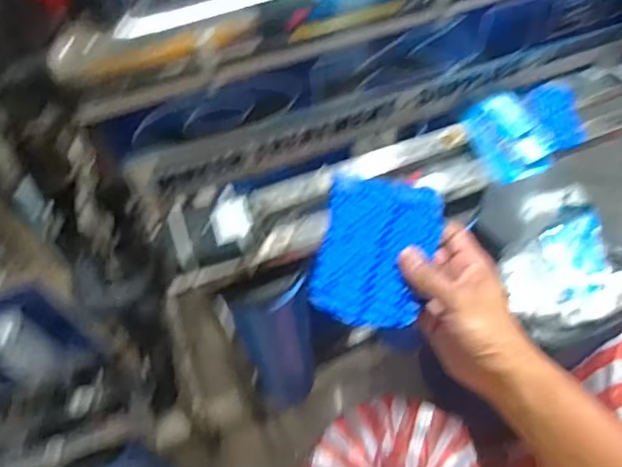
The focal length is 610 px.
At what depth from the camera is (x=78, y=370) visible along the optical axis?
877 mm

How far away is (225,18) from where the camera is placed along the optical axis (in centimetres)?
52.3

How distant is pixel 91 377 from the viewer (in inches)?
35.60

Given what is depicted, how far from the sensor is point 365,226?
49.3cm

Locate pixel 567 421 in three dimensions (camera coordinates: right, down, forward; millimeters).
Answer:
(186, 136, 431)

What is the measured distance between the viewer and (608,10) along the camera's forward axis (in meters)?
0.720

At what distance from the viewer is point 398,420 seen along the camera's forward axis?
1.153 metres

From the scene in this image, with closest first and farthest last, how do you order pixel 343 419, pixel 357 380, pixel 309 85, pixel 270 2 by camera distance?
pixel 270 2 → pixel 309 85 → pixel 343 419 → pixel 357 380

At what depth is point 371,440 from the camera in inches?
44.91

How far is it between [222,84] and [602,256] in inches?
23.70

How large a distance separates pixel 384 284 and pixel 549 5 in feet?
1.315

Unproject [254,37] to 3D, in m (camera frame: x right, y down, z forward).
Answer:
(-0.049, -0.172, 0.542)

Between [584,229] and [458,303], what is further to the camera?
[584,229]

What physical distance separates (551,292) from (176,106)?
57.0 cm

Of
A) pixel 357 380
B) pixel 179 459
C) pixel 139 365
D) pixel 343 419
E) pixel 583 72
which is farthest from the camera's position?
pixel 357 380

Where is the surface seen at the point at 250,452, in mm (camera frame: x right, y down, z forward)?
(-147, 535, 1513)

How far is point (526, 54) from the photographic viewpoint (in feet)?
2.393

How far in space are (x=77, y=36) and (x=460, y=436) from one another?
959mm

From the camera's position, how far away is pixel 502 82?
2.483 feet

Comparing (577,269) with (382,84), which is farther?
(577,269)

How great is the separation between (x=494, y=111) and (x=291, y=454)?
3.598 feet

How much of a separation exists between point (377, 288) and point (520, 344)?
4.73 inches
